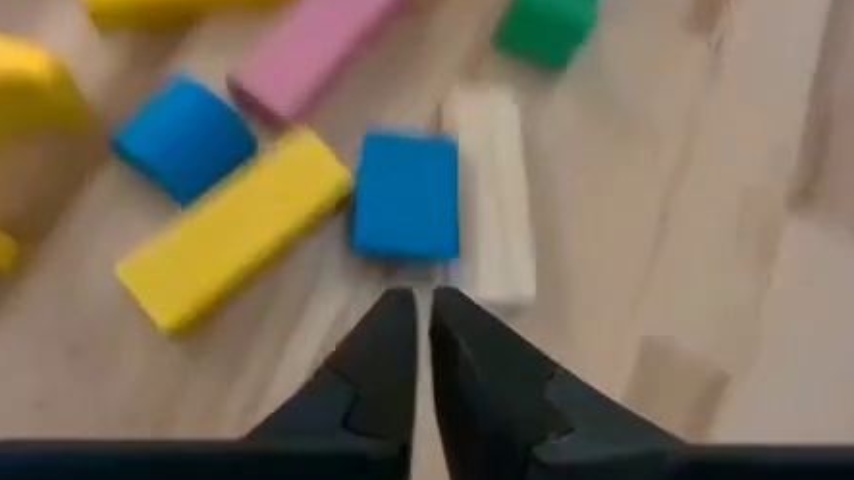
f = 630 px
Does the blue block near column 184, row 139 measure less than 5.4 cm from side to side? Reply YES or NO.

YES

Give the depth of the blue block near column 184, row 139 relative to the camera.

Approximately 18.7 cm.

